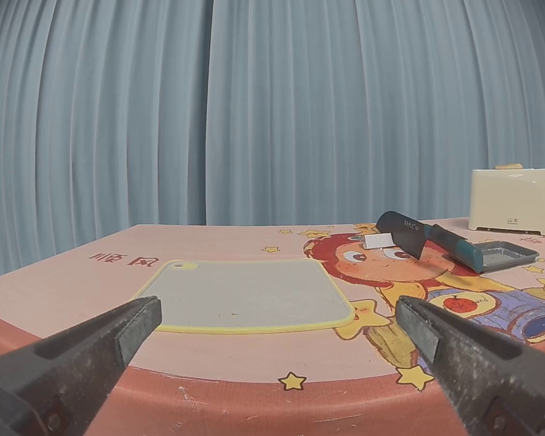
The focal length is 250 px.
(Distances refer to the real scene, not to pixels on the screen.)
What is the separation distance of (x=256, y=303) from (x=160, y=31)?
1.47 m

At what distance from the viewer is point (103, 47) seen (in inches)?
42.09

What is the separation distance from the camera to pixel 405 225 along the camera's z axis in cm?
46.3

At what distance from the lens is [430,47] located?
1078 mm

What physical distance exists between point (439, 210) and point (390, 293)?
1.22 m

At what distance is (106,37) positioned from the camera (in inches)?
41.59

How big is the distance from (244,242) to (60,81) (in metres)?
1.62

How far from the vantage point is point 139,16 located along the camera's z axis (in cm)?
103.9

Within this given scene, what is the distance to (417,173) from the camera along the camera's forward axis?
122.2 centimetres

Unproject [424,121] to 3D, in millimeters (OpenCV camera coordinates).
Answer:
(847, -506, 1179)

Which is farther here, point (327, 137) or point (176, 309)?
point (327, 137)

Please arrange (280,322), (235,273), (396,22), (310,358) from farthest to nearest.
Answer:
(396,22) → (235,273) → (280,322) → (310,358)

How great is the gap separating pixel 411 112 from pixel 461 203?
0.60m

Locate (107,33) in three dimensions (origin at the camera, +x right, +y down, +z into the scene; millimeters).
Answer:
(-988, -1056, 1049)

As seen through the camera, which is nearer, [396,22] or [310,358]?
[310,358]

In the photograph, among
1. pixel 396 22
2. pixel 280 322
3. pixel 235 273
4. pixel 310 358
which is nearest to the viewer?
pixel 310 358

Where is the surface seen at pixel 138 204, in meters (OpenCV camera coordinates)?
(-0.704, -0.054, 1.218)

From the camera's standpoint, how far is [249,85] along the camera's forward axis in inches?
43.50

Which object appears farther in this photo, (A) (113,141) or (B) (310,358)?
(A) (113,141)

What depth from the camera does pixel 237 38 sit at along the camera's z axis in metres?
1.09

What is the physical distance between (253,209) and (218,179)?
220 millimetres

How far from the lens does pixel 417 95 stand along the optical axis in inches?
45.37

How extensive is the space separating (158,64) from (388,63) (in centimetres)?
125.0
